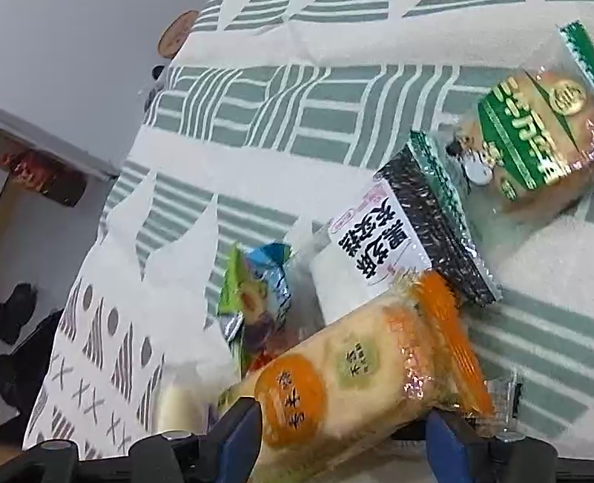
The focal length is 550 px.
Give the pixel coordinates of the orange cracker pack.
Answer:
[355, 382]

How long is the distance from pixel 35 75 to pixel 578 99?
4.094ft

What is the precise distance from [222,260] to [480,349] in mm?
156

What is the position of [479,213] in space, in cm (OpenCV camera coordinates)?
(6.3, -1.0, 18.6)

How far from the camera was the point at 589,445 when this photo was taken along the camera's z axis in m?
0.131

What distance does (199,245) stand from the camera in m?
0.307

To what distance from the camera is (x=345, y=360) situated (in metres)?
0.142

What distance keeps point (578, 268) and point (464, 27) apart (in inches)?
4.72

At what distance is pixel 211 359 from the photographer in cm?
25.7

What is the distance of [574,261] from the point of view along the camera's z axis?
0.156 metres

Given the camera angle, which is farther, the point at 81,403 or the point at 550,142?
the point at 81,403

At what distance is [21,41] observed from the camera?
1093 millimetres

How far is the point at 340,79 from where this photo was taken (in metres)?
0.265

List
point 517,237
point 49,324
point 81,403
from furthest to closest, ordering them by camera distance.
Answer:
point 49,324 > point 81,403 > point 517,237

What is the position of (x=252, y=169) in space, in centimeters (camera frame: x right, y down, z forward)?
(-2.4, -3.8, 29.3)

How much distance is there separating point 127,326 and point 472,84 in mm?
239

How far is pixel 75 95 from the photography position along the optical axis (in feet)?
3.973

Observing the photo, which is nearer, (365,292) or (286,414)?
(286,414)
